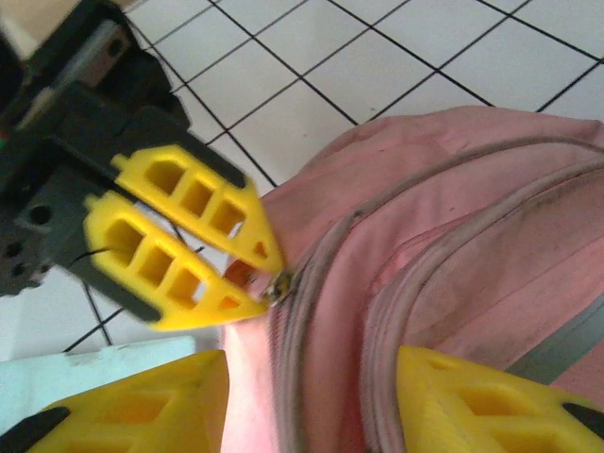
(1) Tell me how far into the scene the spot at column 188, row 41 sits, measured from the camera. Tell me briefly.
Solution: Maybe 473 mm.
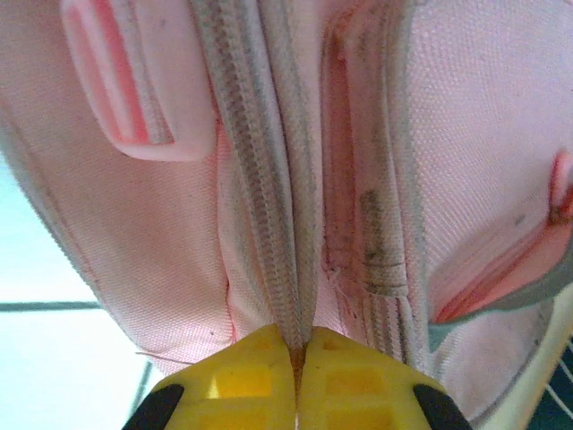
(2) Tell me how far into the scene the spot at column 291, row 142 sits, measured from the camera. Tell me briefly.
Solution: Maybe 77 mm.
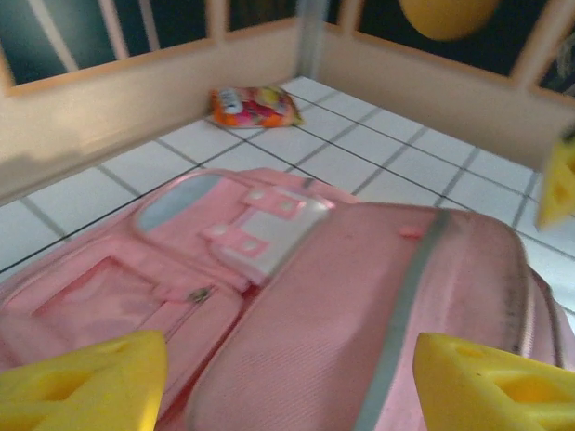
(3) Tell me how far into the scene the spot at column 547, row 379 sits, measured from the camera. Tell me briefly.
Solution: Maybe 69 mm.
